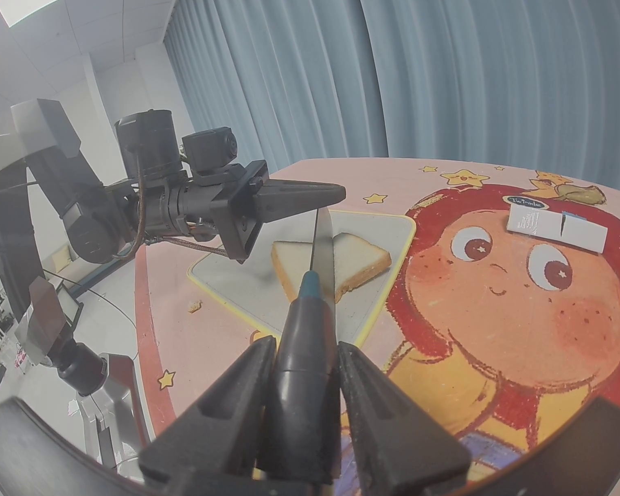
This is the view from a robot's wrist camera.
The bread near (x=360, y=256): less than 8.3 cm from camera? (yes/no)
no
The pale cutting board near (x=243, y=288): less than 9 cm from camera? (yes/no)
no
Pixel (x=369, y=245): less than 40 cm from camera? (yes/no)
yes
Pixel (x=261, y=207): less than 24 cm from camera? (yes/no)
yes
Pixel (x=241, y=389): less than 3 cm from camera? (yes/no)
no
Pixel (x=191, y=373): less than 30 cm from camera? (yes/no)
yes
